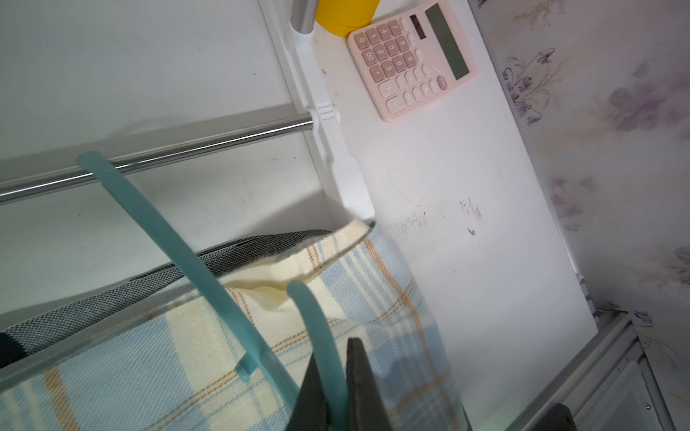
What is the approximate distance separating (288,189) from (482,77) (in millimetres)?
356

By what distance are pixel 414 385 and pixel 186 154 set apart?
0.30 metres

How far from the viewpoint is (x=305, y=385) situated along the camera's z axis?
7.0cm

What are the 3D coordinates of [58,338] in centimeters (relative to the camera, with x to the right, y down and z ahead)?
(-22.0, 9.2, 18.8)

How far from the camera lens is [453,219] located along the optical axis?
1.090 feet

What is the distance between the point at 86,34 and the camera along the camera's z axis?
0.22 meters

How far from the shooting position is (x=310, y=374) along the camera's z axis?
0.07 meters

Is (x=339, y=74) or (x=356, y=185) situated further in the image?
(x=339, y=74)

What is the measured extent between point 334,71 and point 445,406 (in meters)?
0.38

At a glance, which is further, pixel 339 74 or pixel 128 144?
pixel 339 74

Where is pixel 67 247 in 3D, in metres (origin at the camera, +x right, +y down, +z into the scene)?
(-0.228, 0.027, 0.201)

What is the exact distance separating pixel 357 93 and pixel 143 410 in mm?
350

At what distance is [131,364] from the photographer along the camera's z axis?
0.590 feet

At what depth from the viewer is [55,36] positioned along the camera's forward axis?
0.710ft

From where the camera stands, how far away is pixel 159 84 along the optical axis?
238 mm

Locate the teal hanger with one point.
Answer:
(168, 243)

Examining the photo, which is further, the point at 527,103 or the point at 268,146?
the point at 527,103

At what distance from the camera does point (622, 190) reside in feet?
1.27
